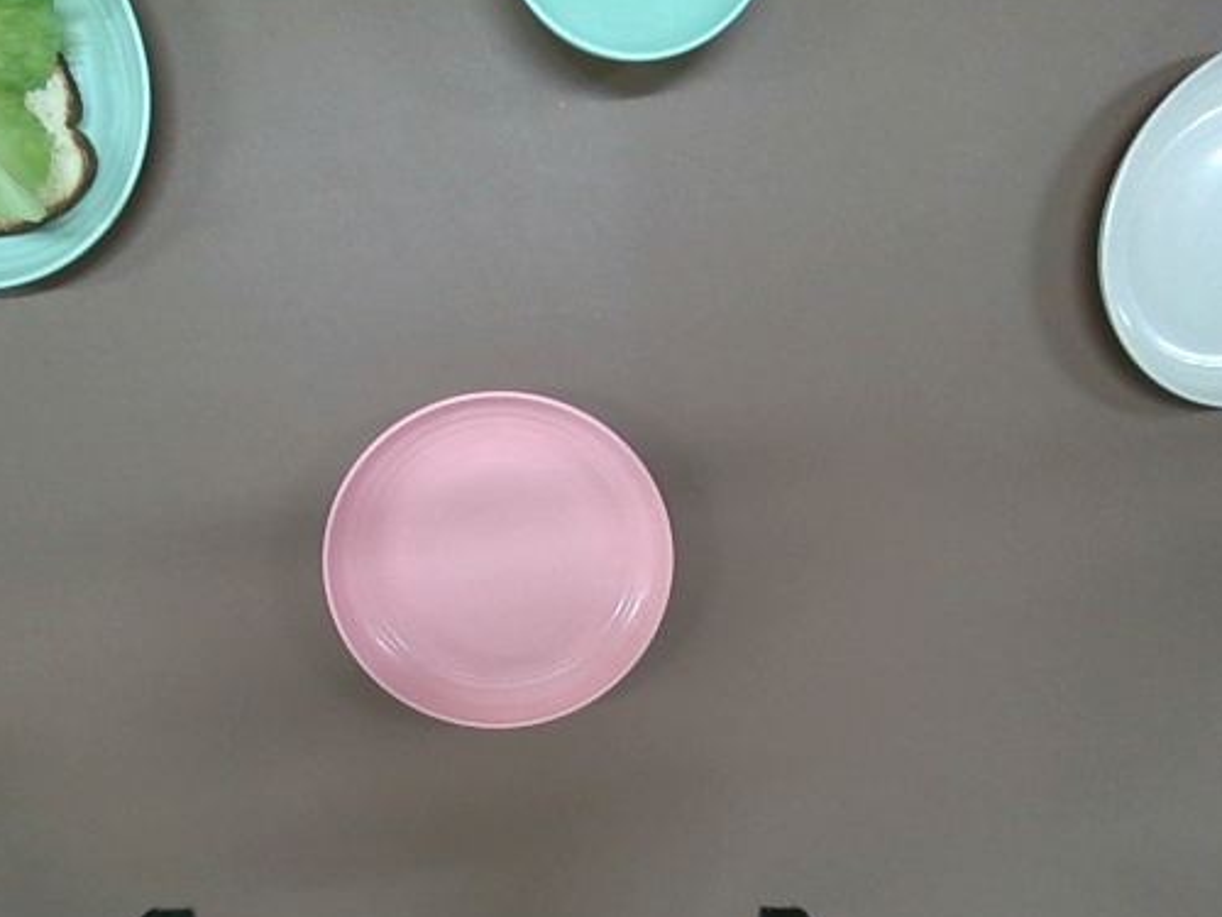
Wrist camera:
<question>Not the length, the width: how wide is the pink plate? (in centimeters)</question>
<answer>19.8 cm</answer>
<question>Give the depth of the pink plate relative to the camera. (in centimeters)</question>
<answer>55.8 cm</answer>
